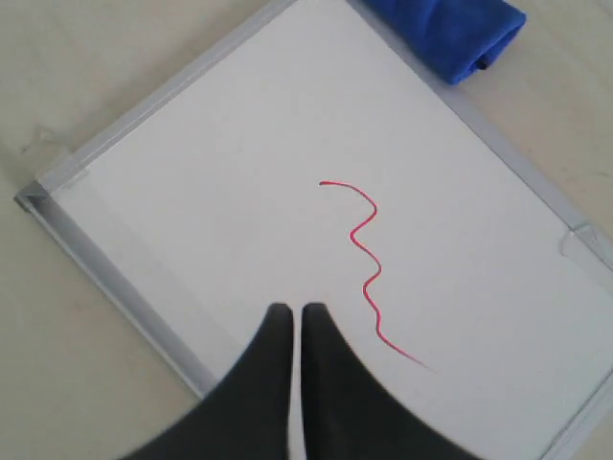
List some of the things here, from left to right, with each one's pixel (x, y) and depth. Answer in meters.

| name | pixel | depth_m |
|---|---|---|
| whiteboard | [310, 162] | 0.369 |
| blue cloth | [455, 39] | 0.364 |

